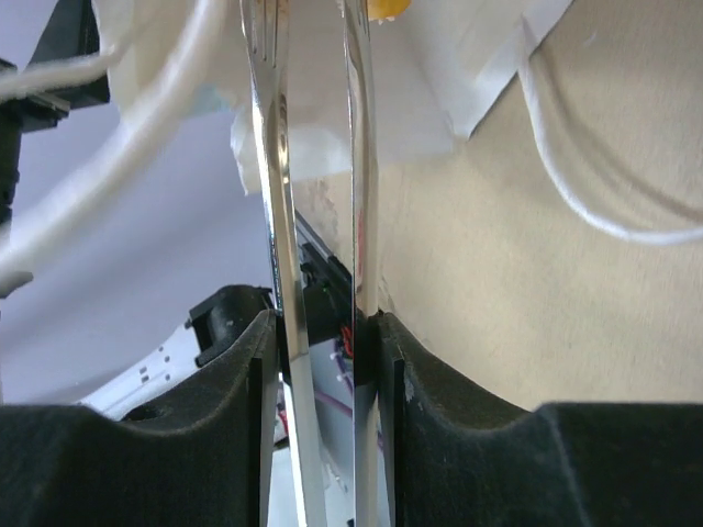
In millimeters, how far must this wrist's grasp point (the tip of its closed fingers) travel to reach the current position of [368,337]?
20

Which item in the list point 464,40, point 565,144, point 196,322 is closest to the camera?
point 565,144

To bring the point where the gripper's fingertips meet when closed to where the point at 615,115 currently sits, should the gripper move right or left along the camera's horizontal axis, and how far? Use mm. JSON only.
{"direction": "right", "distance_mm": 94}

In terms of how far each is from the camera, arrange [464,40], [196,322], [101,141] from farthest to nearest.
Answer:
1. [101,141]
2. [196,322]
3. [464,40]

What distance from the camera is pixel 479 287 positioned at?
26.5 cm

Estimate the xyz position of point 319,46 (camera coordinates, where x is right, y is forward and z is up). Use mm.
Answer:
(-15, 217, 99)

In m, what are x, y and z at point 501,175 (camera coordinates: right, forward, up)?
(0.068, 0.220, 0.041)

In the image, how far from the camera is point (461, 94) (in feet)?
0.736

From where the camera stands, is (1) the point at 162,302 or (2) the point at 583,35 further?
(1) the point at 162,302

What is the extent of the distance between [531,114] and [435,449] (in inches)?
6.24

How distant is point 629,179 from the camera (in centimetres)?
16.0

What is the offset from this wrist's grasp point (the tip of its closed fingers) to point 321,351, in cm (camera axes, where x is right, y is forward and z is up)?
(-3.3, 45.7, -9.5)

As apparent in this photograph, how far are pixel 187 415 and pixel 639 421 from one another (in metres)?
0.058

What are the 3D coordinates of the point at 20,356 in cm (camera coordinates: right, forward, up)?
(-49.3, 67.9, -13.8)

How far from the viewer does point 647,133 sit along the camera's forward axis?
5.91 inches

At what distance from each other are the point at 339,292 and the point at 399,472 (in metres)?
0.395

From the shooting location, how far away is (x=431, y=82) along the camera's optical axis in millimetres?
242

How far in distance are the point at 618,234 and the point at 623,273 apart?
1.5cm

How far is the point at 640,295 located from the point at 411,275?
18.5cm

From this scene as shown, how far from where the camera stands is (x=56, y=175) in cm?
58.9

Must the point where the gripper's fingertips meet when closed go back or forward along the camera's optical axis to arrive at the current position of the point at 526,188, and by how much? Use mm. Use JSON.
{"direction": "forward", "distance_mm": 58}

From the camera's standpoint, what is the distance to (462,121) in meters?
0.230

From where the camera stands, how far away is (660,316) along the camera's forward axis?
165 millimetres

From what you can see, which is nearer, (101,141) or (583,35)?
(583,35)

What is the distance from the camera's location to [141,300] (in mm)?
717

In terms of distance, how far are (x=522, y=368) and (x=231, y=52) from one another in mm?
208
